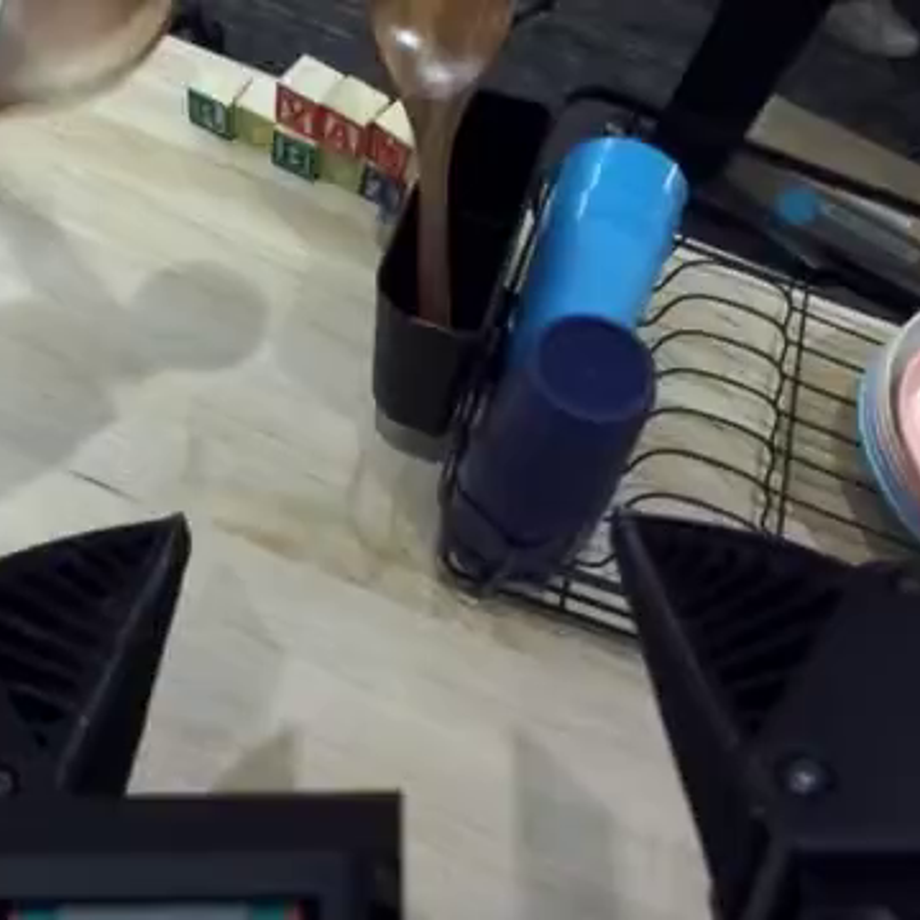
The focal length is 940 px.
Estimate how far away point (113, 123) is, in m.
0.588
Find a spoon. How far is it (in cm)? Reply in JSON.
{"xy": [65, 47], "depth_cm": 31.5}
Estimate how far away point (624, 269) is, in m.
0.493
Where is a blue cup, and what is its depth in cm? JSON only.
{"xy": [617, 200], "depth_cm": 50.3}
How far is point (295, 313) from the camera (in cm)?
54.5
